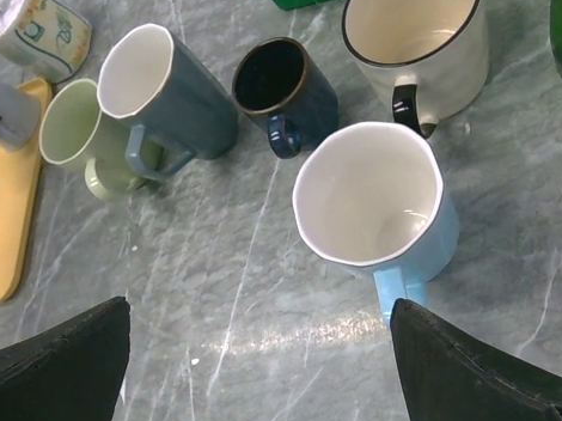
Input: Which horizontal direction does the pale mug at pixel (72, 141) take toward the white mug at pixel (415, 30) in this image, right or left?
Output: right
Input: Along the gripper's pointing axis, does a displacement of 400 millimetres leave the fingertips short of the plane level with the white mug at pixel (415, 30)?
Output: no
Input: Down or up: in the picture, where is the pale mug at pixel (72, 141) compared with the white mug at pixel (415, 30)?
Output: down
